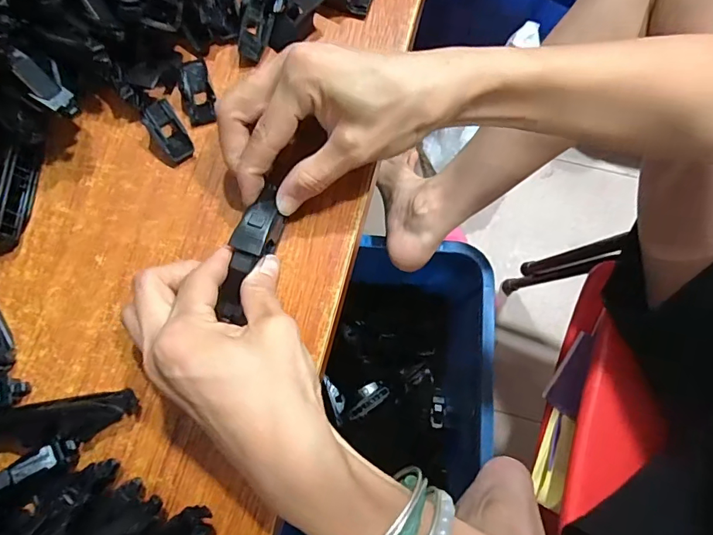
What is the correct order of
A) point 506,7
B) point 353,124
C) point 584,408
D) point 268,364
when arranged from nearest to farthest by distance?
1. point 268,364
2. point 353,124
3. point 584,408
4. point 506,7

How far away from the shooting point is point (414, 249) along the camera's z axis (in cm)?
50.6

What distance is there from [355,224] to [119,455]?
17.3 centimetres

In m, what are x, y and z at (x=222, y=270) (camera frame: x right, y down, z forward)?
(-0.067, 0.002, 0.229)

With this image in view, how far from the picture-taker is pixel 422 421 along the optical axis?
2.301ft

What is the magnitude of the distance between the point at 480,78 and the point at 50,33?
228mm

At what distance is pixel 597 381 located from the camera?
1.453ft

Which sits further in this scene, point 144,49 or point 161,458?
point 144,49

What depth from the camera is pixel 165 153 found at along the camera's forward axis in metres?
0.271

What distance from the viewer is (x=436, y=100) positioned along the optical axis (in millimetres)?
222

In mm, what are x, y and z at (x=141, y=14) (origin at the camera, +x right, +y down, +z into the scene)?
(-119, -140, 255)

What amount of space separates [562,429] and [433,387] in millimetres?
242

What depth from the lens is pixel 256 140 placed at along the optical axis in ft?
0.740

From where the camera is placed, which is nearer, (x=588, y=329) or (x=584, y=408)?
(x=584, y=408)

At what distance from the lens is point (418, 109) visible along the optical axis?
0.723ft

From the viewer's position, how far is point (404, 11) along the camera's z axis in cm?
29.4

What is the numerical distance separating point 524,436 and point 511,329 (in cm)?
18.6

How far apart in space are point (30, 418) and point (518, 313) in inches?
30.04

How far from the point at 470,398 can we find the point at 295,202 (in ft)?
1.833

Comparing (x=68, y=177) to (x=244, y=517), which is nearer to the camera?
(x=244, y=517)

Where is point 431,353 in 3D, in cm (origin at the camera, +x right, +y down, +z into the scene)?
(11.6, 13.3, 71.3)

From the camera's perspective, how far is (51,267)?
0.856ft

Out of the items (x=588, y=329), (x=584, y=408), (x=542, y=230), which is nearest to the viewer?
(x=584, y=408)
